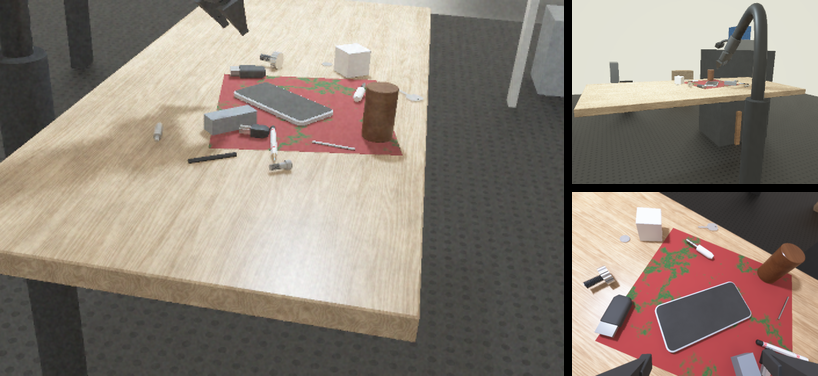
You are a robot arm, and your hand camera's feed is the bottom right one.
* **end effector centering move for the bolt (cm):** left 15.0 and up 5.5
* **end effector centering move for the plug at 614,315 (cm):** left 11.6 and up 0.5
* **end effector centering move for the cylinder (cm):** right 13.8 and up 8.1
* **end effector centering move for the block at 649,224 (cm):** left 8.5 and up 15.1
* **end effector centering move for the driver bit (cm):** right 15.8 and up 0.0
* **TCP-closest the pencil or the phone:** phone
